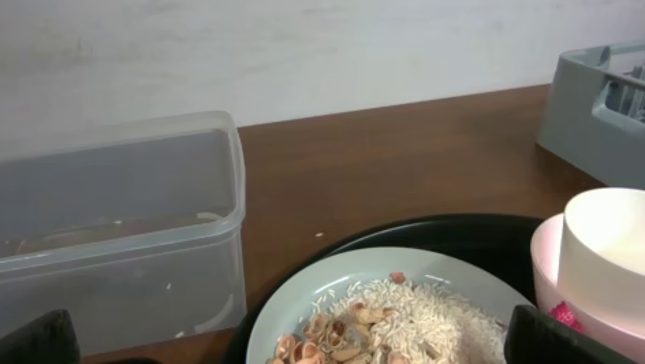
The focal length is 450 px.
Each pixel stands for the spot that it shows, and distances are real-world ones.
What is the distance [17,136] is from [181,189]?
30.1 cm

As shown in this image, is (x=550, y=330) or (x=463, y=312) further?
(x=463, y=312)

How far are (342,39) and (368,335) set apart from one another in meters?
0.43

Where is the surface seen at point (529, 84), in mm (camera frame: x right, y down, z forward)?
(321, -153, 707)

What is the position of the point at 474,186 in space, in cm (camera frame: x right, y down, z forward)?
(15.6, 0.5, 46.8)

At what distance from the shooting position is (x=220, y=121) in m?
0.40

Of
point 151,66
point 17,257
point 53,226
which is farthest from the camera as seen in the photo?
point 151,66

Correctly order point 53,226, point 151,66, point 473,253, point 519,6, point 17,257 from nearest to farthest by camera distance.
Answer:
point 17,257
point 473,253
point 53,226
point 151,66
point 519,6

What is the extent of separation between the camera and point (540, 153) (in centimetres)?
52.2

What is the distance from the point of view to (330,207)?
1.454 ft

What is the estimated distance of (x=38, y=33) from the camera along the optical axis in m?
0.51

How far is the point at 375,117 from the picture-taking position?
0.63m

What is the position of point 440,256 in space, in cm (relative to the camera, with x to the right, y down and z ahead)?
(8.7, 5.5, 33.6)

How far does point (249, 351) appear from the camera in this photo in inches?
10.64

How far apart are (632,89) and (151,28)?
519 millimetres

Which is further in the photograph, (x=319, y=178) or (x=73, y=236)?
(x=319, y=178)

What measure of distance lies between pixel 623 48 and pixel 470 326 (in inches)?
15.63

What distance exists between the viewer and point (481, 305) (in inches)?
12.37

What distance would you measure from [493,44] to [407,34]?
5.37 inches

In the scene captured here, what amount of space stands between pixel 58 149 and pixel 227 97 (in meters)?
0.26

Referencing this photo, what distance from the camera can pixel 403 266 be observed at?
1.119ft

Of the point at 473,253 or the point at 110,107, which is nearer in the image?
the point at 473,253

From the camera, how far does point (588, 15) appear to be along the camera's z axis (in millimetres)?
671
